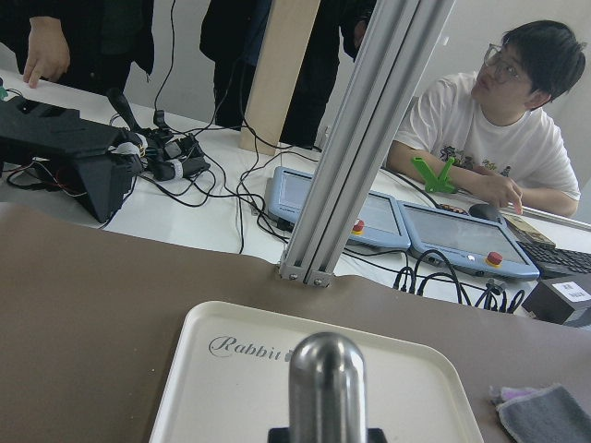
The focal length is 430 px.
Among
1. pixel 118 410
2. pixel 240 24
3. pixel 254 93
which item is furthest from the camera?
pixel 240 24

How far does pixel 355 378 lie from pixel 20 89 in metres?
1.170

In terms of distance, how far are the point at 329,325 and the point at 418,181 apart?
0.865 meters

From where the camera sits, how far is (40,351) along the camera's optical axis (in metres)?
0.368

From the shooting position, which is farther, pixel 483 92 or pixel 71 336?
pixel 483 92

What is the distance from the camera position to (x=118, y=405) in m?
0.350

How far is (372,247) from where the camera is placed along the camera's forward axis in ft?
2.824

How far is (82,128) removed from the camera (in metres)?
0.675

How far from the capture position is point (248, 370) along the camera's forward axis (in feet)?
1.361

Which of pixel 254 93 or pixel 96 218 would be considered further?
pixel 254 93

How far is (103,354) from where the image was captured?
38.4cm

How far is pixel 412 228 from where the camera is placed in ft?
3.042

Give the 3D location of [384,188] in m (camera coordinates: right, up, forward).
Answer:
(0.238, 0.095, 1.154)

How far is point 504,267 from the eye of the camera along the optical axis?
2.968 feet

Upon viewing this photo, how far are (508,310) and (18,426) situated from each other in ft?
2.358

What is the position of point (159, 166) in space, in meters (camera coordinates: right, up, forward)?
(-0.268, 0.113, 0.842)

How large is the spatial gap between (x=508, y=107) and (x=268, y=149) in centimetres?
68.0

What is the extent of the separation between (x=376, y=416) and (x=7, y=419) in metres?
0.310

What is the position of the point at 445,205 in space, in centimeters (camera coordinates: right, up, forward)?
(40.6, 5.1, 116.8)

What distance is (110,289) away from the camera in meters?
0.448

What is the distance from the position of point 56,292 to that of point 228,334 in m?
0.174

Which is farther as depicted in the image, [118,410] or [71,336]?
[71,336]

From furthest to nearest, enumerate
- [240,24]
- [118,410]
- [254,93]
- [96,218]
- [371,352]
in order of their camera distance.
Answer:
[240,24] → [254,93] → [96,218] → [371,352] → [118,410]
